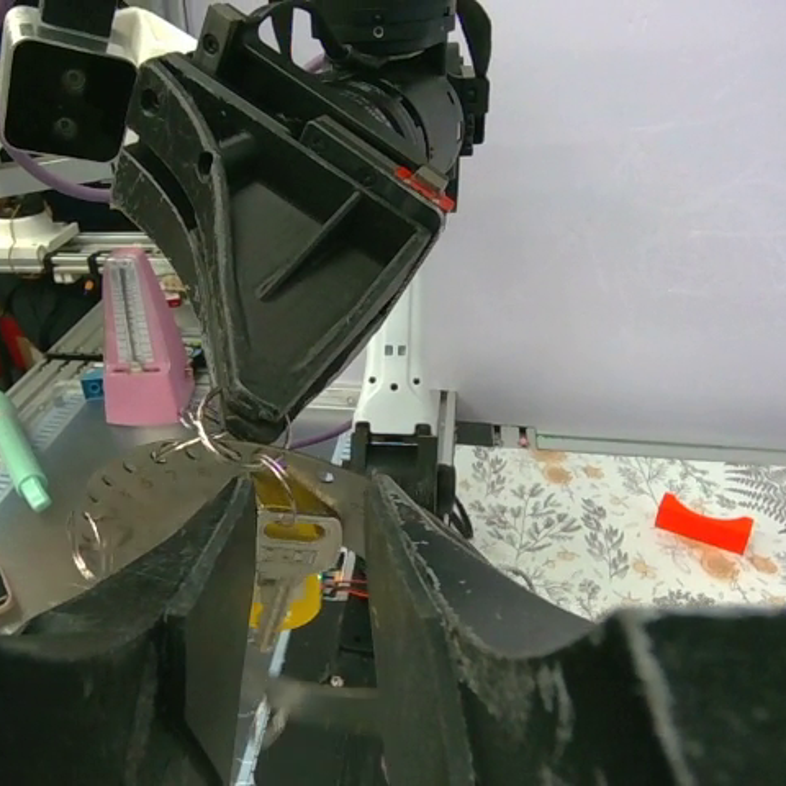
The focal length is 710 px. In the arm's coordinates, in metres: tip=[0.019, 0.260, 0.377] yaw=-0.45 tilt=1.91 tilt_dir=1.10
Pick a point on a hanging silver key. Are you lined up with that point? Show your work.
Hanging silver key: pixel (293, 551)
Going straight down, the gripper lands at: (313, 535)
Offset right in the picture ≈ -0.004 m
Offset up in the picture ≈ 0.000 m
Picture right, in the arm's axes = (cos(yaw), sin(yaw)) = (cos(-0.45), sin(-0.45)) = (0.900, -0.435)
Picture up, in the arm's axes = (-sin(yaw), cos(yaw)) = (0.435, 0.900)
Move = offset right × picture right + offset up × picture up = -0.004 × (0.900, -0.435) + 0.000 × (0.435, 0.900) = (-0.004, 0.002) m
Goal = tip + move = (0.019, 0.260) + (-0.004, 0.002) = (0.015, 0.262) m
Length of the move = √((-0.004)² + 0.002²) = 0.004 m
Lined up (within 0.02 m)? 0.004 < 0.02, so yes
